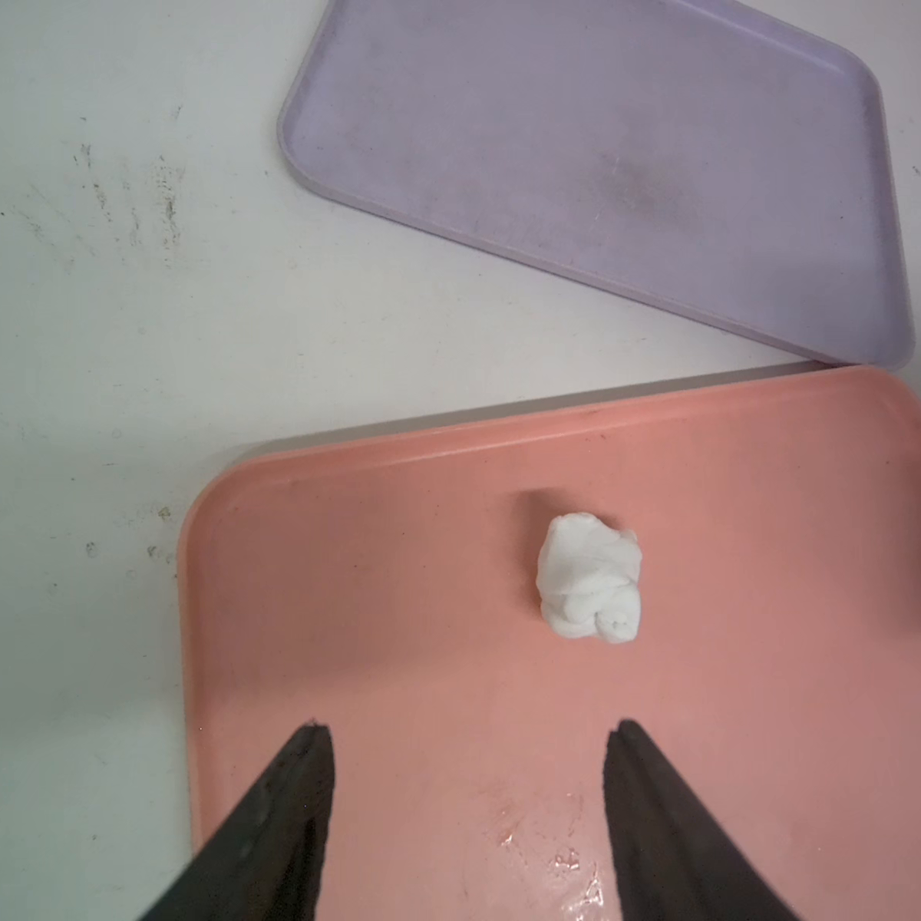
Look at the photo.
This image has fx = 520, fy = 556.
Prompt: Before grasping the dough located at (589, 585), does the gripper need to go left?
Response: no

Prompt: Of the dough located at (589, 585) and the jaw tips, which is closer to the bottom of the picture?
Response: the jaw tips

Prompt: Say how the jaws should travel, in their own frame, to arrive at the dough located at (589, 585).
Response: right: 1.8 inches, down: 1.9 inches, forward: 3.8 inches

